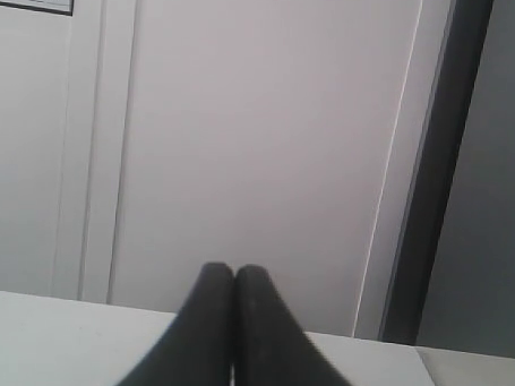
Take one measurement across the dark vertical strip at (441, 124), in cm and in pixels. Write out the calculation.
Actual size ~ 6.0 cm
Endpoints: (425, 121), (463, 129)
Size in the image = sqrt((463 - 425)**2 + (129 - 121)**2) = 39 px
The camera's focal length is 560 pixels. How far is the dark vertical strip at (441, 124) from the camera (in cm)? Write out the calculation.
Depth = focal length * actual size / size in the image = 560 * 6.0 / 39 = 86.2 cm
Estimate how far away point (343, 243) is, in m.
1.021
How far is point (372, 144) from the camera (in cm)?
97.9
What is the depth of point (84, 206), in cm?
107.9
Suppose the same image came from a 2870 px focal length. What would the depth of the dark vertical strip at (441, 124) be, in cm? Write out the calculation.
Depth = focal length * actual size / size in the image = 2870 * 6.0 / 39 = 441.5 cm
